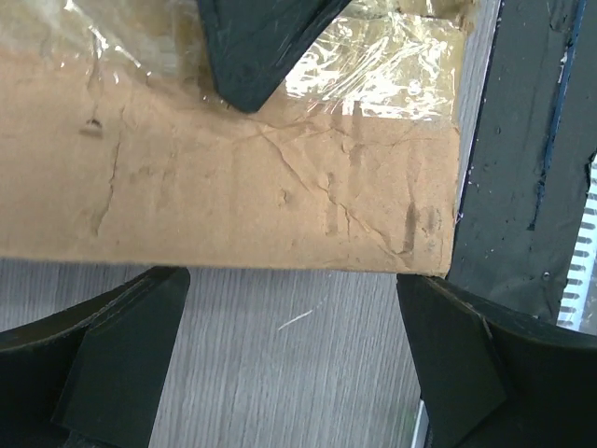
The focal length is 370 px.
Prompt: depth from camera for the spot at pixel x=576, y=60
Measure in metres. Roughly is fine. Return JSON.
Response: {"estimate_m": 0.25}

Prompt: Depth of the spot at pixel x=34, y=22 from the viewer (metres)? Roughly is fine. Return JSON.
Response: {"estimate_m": 0.09}

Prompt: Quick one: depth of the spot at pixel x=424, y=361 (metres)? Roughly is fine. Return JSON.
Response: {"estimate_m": 0.12}

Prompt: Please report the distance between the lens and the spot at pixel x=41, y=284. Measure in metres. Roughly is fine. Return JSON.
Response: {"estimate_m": 0.19}

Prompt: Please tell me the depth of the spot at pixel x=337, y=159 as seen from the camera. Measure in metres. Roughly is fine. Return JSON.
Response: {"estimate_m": 0.11}

